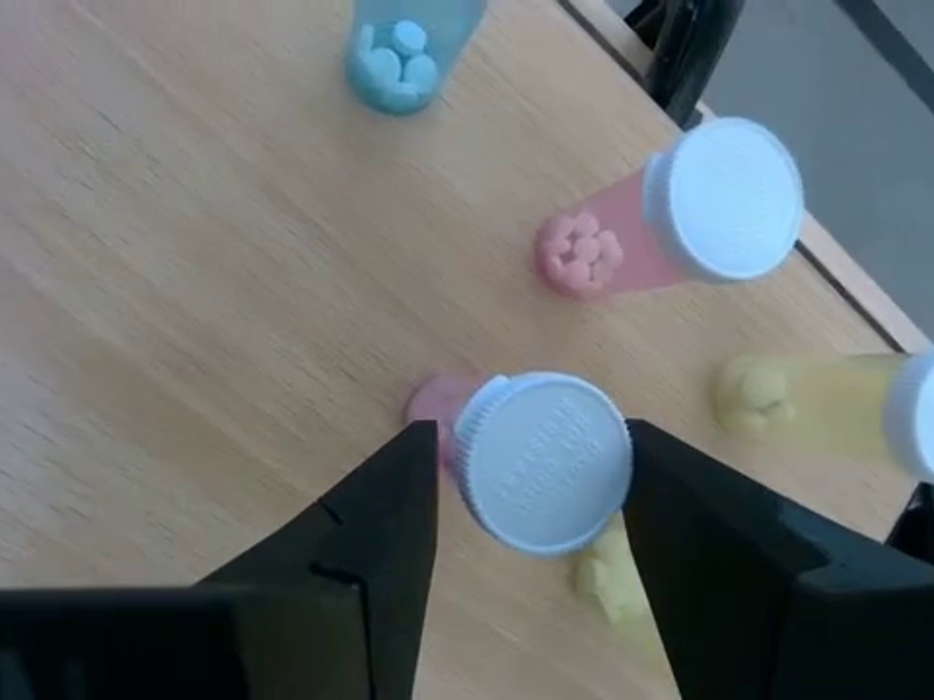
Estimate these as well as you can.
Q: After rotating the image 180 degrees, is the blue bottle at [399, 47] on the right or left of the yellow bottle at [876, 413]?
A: right
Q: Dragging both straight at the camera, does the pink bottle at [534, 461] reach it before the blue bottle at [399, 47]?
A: yes
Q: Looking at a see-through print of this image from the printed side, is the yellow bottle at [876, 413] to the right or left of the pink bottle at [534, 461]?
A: right
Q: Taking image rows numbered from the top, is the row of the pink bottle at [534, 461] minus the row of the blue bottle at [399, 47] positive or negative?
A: positive
